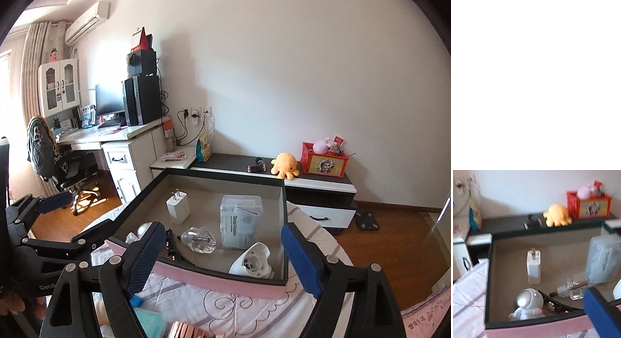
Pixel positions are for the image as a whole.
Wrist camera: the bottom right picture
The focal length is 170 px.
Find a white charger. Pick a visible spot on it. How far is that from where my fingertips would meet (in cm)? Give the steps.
Where the fingertips would meet: pixel (511, 283), depth ~ 13.1 cm
White charger: pixel (534, 266), depth ~ 28.6 cm
Ahead = object depth - fingertip depth = 28.6 - 13.1 = 15.5 cm
Right of the fingertips ~ 3.8 cm
Down from the fingertips ~ 1.1 cm
Distance = sqrt(ahead**2 + right**2 + down**2) = sqrt(15.5**2 + 3.8**2 + 1.1**2) = 16.0 cm
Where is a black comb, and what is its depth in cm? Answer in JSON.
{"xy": [557, 304], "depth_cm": 24.7}
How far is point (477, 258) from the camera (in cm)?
119.0
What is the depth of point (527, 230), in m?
0.39
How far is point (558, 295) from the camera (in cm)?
26.5
